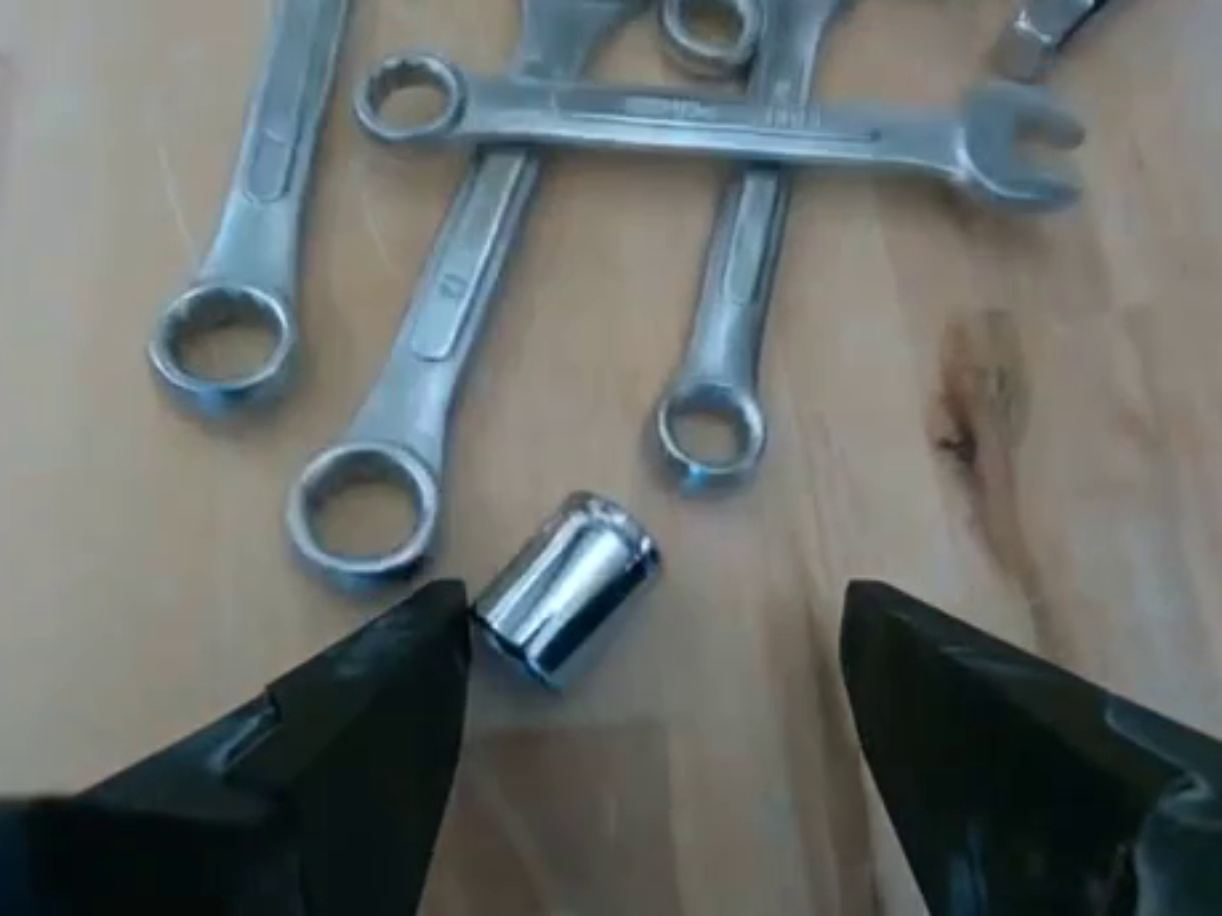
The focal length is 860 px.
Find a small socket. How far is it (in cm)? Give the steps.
Pixel: (563, 587)
Opposite edges: (504, 654), (627, 514)
Apparent size = √((627 − 504)² + (654 − 514)²) = 186 px
Actual size ≈ 2.2 cm
Distance = focal length × actual size ÷ apparent size = 860 × 2.2 ÷ 186 = 10.2 cm
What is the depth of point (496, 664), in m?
0.11
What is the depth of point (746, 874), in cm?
10.3
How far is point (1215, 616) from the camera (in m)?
0.12
